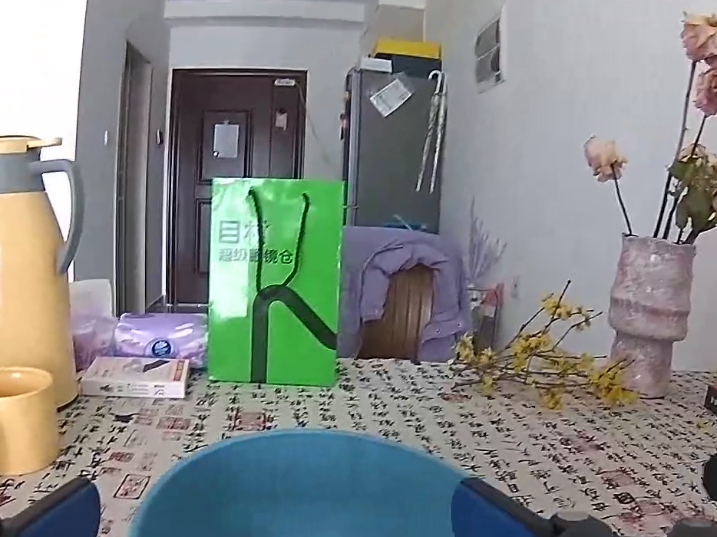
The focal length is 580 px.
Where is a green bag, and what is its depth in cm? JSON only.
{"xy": [273, 262], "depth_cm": 73.7}
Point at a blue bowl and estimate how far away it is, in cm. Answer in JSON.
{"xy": [278, 536], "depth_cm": 24.7}
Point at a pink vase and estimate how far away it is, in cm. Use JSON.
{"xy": [649, 301], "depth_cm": 71.1}
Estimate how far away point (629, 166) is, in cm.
130.0
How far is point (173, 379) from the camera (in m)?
0.705
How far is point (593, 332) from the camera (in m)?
1.532
